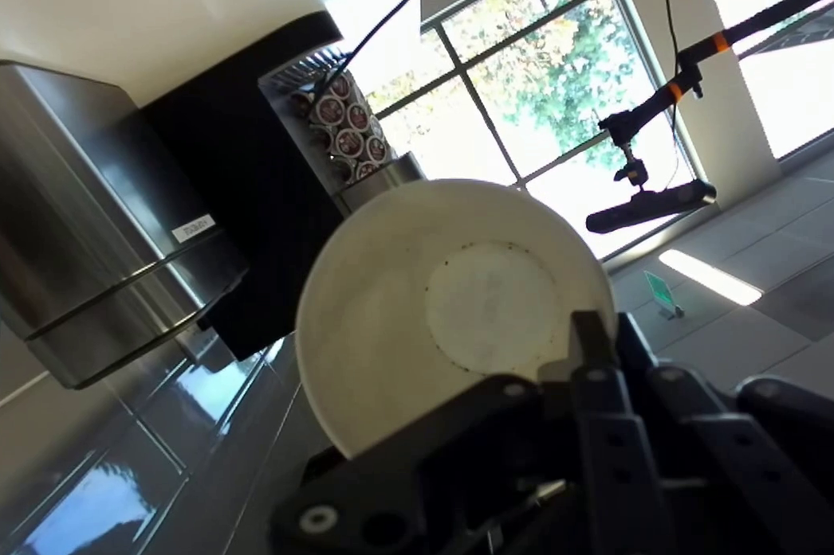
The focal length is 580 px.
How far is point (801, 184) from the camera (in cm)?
383.2
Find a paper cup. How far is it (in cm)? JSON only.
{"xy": [471, 310], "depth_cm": 20.3}
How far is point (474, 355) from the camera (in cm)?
20.5
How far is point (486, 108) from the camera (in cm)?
388.4
